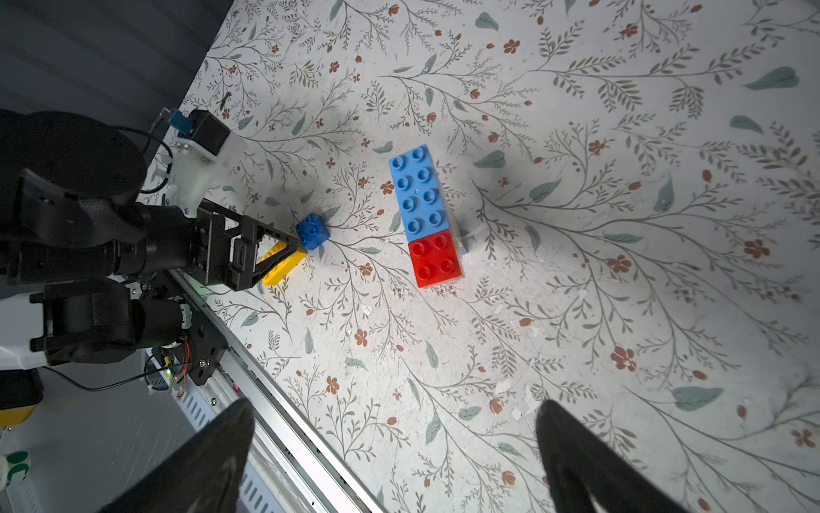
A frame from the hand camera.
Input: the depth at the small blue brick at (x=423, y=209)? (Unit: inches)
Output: roughly 8.2 inches
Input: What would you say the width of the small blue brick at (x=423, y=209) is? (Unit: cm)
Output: roughly 3.2 centimeters
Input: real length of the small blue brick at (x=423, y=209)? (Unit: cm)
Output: roughly 6.2 centimeters
